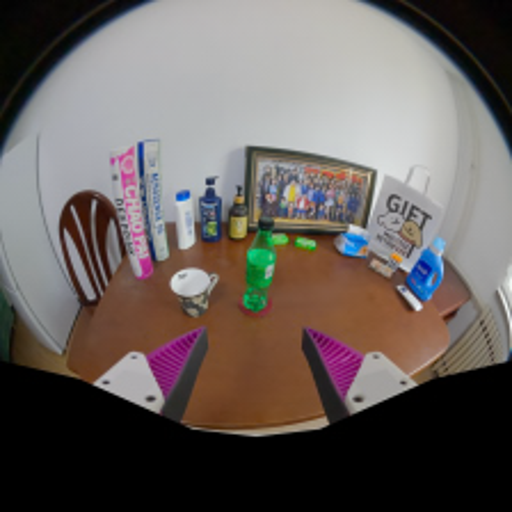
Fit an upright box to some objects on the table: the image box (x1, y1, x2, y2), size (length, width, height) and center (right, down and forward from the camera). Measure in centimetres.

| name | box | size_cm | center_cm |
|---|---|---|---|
| patterned white mug | [169, 267, 219, 318] | [10.7, 9.5, 9.3] | [-15.6, 9.8, 47.1] |

